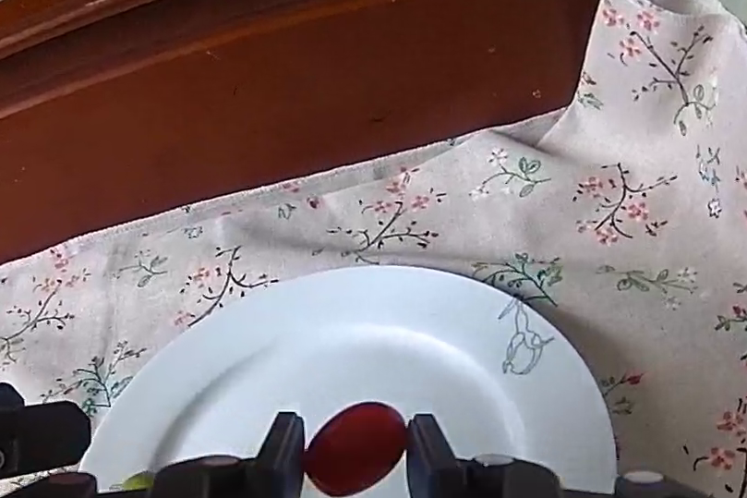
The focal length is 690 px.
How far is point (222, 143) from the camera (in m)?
0.368
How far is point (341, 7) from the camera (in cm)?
31.9
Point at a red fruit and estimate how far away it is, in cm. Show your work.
Location: (355, 448)
Edge pixels: (317, 488), (395, 409)
Size in the image = sqrt((395 - 317)**2 + (488 - 409)**2) = 111 px
Real size ~ 2.3 cm
Depth = focal length * real size / size in the image = 690 * 2.3 / 111 = 14.3 cm
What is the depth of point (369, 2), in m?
0.318
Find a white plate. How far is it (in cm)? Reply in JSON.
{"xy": [452, 358], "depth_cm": 27.2}
